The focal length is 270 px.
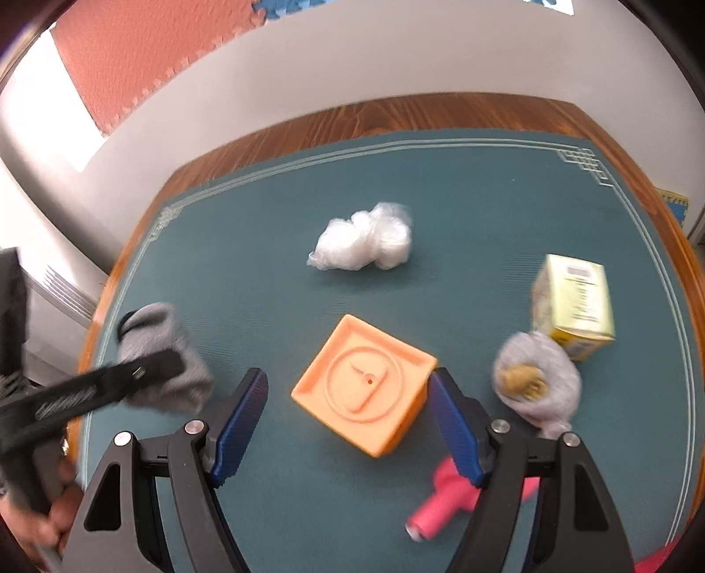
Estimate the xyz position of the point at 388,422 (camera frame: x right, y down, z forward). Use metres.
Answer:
(0.019, 0.055, 0.112)

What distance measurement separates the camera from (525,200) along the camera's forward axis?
208mm

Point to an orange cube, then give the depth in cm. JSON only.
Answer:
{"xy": [364, 386], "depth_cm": 12.4}

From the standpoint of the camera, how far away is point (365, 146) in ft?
1.036

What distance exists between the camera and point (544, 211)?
0.644 ft

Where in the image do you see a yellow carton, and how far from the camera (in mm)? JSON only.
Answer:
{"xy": [573, 304], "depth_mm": 113}

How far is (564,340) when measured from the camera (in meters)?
0.115

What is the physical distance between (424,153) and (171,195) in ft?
1.665

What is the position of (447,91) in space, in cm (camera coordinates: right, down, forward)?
(18.9, -39.5, 37.0)

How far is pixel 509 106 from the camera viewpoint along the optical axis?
0.308 m

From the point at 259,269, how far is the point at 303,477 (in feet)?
0.621

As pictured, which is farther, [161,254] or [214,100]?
[214,100]

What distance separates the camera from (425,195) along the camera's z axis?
0.242 m

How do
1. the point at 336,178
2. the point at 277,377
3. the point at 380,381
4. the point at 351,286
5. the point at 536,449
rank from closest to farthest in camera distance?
the point at 536,449, the point at 380,381, the point at 277,377, the point at 351,286, the point at 336,178

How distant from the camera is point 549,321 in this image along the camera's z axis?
0.402 ft

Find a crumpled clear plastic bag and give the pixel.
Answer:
[366,238]

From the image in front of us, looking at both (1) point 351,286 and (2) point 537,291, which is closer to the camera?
(2) point 537,291

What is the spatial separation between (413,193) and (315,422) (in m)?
0.223

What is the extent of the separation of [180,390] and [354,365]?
0.119 m

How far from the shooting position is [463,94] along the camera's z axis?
1.167 ft
